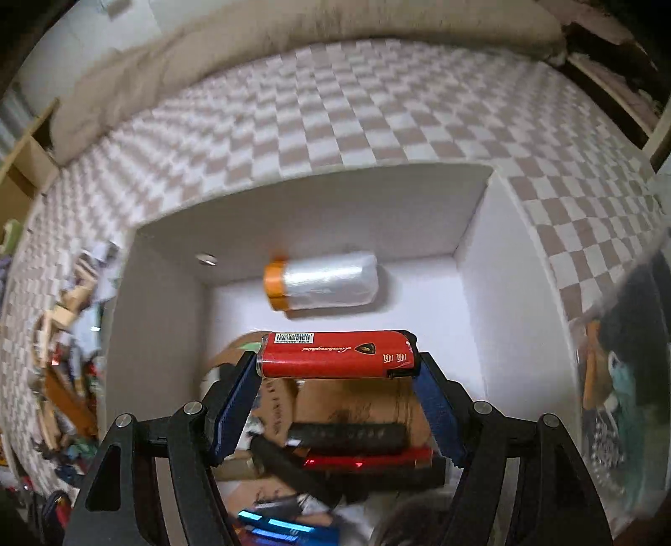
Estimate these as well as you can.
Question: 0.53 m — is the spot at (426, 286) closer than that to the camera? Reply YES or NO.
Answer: YES

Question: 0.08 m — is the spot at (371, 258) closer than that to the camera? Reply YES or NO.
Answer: NO

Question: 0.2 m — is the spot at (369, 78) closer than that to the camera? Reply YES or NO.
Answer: NO

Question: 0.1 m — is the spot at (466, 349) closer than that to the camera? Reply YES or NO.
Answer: NO

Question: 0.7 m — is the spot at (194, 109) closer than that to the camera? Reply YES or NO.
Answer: YES

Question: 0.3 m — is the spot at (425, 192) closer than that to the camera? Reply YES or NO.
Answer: YES

